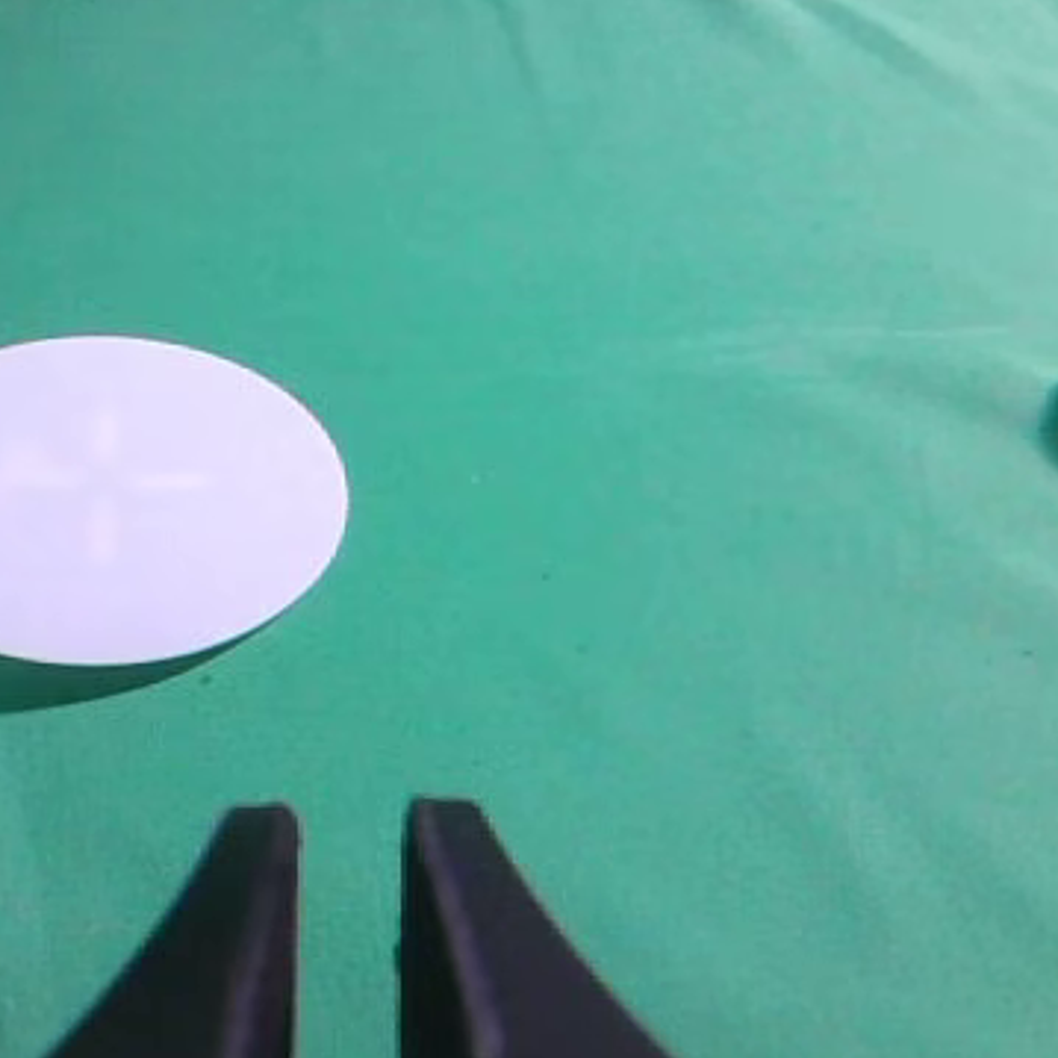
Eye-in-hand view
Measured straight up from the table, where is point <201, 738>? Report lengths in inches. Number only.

0.0

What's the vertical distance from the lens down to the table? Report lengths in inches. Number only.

8.6

